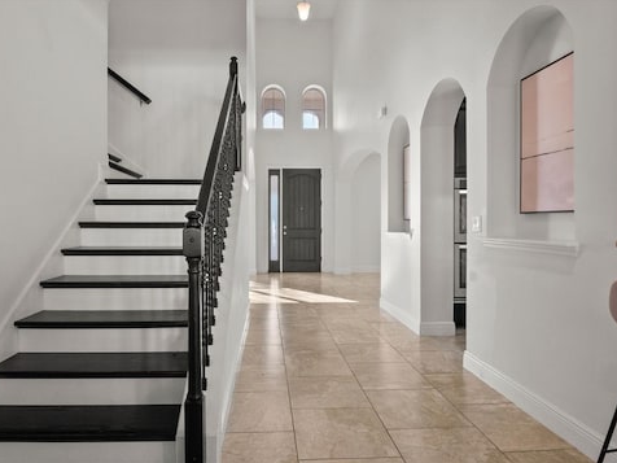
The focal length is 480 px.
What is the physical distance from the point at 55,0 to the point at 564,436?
421cm

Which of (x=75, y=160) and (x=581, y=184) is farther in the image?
(x=75, y=160)

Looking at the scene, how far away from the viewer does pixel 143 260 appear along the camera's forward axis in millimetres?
3291

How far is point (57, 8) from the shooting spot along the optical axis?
3.27 metres

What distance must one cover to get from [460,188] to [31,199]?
4057mm

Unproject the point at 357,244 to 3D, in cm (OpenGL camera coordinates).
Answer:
(115, -31, -1170)

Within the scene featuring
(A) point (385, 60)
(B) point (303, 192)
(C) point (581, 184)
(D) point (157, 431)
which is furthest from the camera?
(B) point (303, 192)

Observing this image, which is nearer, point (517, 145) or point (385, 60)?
point (517, 145)

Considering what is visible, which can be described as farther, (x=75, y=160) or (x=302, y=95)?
(x=302, y=95)

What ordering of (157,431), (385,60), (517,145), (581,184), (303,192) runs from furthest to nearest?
(303,192), (385,60), (517,145), (581,184), (157,431)

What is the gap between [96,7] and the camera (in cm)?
402

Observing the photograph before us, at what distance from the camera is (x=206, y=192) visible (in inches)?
91.9

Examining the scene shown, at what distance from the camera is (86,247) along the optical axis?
142 inches

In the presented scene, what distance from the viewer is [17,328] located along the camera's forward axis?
263 centimetres

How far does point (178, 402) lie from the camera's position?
2.42 m

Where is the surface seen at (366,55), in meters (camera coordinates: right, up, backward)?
(0.92, 2.84, -7.84)

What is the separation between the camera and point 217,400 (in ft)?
8.05

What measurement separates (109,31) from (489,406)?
18.7 feet

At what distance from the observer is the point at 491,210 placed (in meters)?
3.56

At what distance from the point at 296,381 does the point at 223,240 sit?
128 cm

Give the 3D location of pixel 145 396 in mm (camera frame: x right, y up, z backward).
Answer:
(-833, -842, -2417)

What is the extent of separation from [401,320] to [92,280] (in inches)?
151

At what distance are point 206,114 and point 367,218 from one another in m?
6.43
